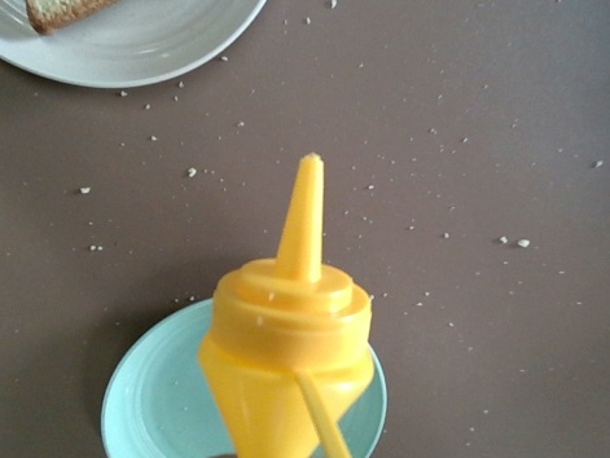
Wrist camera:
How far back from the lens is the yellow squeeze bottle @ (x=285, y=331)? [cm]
10 cm.
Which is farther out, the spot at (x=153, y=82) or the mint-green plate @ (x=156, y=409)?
The mint-green plate @ (x=156, y=409).
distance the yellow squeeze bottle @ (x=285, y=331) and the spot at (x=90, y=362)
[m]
0.28 m.
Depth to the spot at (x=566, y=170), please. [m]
0.36 m.
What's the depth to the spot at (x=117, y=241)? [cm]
32 cm.
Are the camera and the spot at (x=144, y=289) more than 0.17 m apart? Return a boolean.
True
